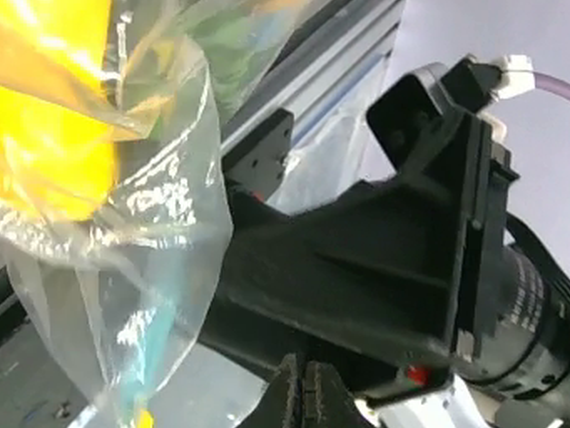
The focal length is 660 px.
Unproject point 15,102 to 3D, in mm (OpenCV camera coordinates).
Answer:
(-57, -23, 146)

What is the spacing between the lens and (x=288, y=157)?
0.49 meters

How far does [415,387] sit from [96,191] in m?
0.13

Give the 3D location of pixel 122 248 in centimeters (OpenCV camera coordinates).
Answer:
(-4.1, 0.9, 17.0)

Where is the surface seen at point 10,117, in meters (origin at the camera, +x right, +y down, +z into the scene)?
(-0.059, -0.020, 0.147)

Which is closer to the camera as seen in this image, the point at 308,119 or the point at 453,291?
the point at 453,291

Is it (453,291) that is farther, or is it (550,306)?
(550,306)

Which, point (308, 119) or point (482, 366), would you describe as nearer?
point (482, 366)

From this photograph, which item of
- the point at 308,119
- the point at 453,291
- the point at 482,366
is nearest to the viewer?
the point at 453,291

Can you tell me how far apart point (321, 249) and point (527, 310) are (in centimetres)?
9.2

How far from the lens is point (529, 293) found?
245 mm

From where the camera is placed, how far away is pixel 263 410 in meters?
0.10

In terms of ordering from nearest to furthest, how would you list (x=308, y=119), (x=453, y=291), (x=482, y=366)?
1. (x=453, y=291)
2. (x=482, y=366)
3. (x=308, y=119)

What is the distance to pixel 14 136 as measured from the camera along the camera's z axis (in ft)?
0.49

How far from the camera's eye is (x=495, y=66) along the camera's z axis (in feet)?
0.98

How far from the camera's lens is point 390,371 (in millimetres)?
222

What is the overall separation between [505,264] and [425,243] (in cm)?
4.3

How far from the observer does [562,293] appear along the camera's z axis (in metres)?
0.26

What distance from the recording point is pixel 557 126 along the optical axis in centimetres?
58.7

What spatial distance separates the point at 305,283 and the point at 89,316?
0.213ft

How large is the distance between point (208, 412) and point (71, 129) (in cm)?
54.0

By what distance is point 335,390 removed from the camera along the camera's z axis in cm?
11.3

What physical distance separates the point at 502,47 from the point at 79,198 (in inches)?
19.60
